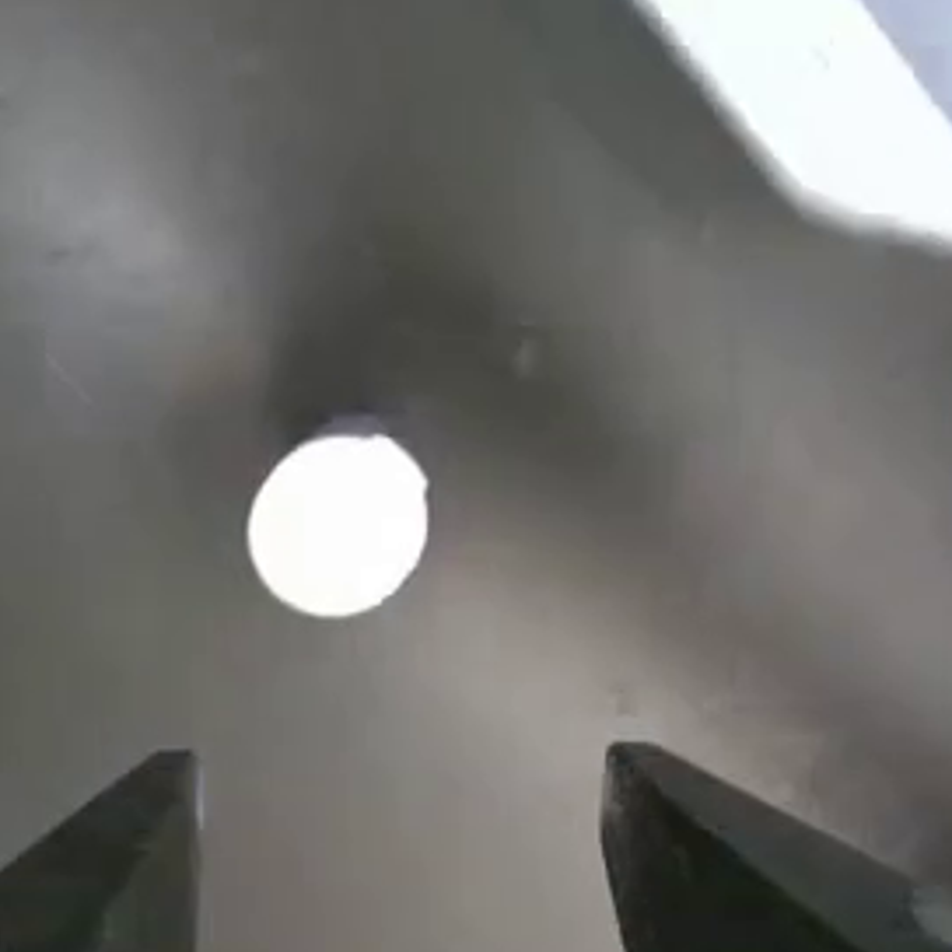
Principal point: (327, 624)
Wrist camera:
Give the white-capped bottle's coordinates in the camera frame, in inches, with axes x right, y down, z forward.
[0.1, -0.6, 7.2]
